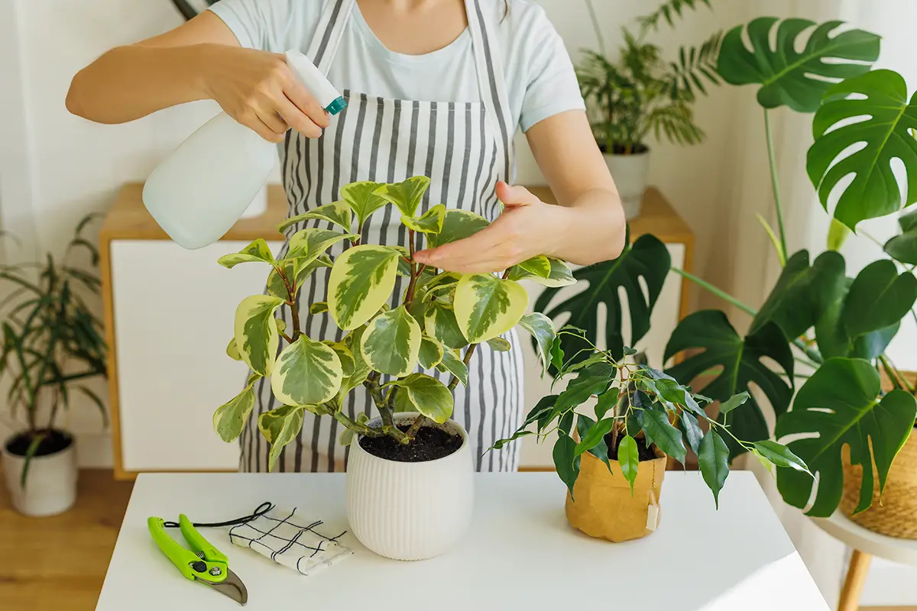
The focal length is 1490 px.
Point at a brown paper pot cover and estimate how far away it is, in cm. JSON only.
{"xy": [614, 499], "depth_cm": 179.1}
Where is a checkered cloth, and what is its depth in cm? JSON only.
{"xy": [290, 541], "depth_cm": 178.6}
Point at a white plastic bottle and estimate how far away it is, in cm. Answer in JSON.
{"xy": [221, 169], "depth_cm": 171.9}
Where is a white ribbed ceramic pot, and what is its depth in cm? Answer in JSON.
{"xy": [409, 499], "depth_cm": 172.5}
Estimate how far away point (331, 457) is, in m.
2.088
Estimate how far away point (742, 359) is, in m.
2.463
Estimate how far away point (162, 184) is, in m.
1.727
